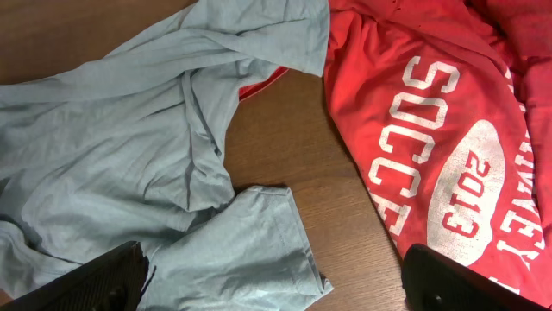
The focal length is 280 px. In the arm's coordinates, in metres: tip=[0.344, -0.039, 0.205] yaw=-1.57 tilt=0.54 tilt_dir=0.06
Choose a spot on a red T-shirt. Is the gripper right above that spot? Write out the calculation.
Red T-shirt: at (440, 86)
Going straight down, the gripper lands at: (280, 208)
Gap right in the picture ≈ 0.152 m
Gap up in the picture ≈ 0.118 m
Picture right, in the arm's axes = (cos(yaw), sin(yaw)) = (cos(-1.57), sin(-1.57)) = (0.001, -1.000)
Picture up, in the arm's axes = (-sin(yaw), cos(yaw)) = (1.000, 0.001)
Move = gap right * picture right + gap up * picture up = 0.152 * (0.001, -1.000) + 0.118 * (1.000, 0.001) = (0.118, -0.152) m
New position = tip + move = (0.344, -0.039) + (0.118, -0.152) = (0.462, -0.191) m
Distance to move = sqrt(0.118^2 + (-0.152)^2) = 0.192 m
Lined up (within 0.02 m)? 0.192 >= 0.02, so no
